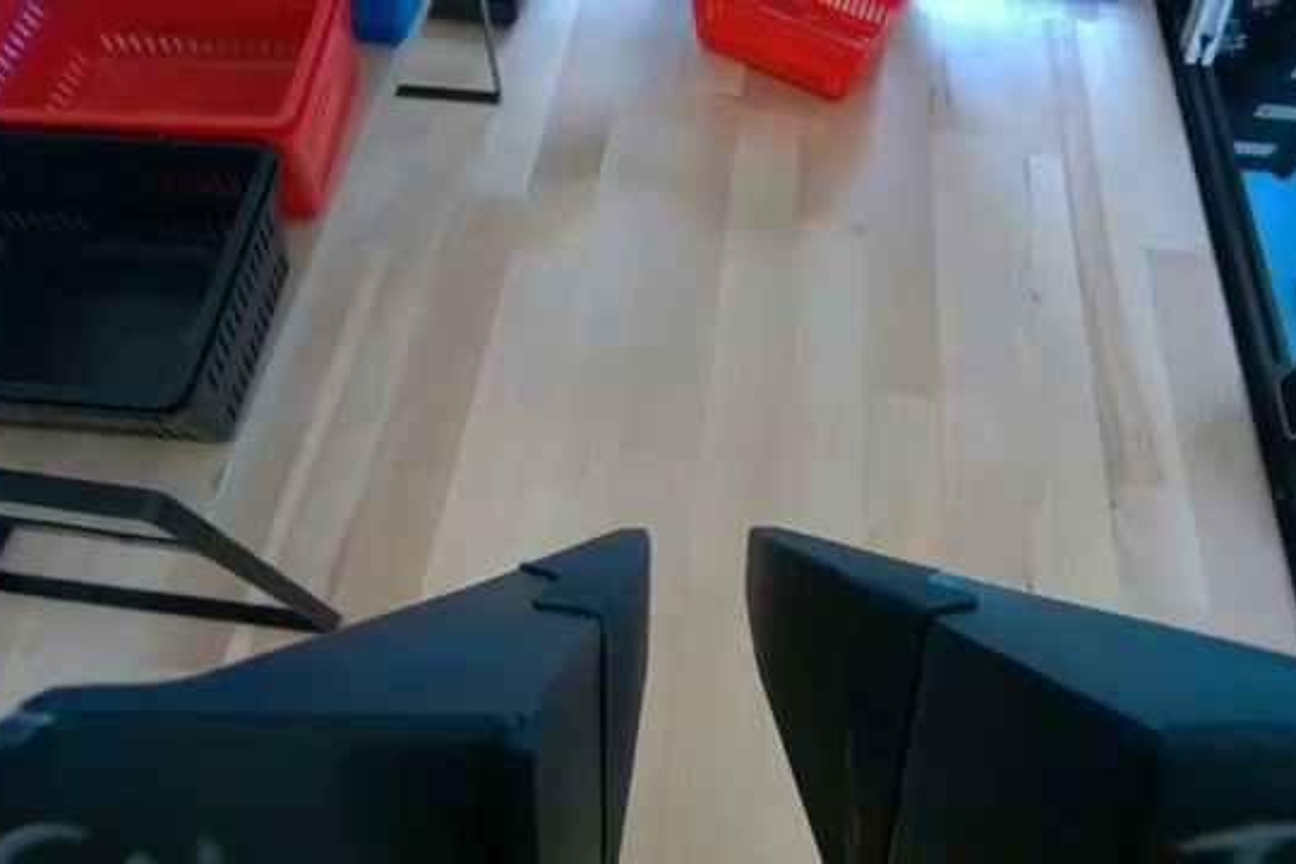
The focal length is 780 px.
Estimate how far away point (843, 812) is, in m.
0.074
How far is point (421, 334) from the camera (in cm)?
50.9
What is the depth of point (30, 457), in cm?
28.5
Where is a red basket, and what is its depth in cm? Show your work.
Location: (807, 39)
Opposite edges: (711, 49), (879, 49)
Size in the image = 879 - 711 = 168 px
Physical size ≈ 13.7 cm
Depth = focal length · physical size / size in the image = 780 · 13.7 / 168 = 63.6 cm
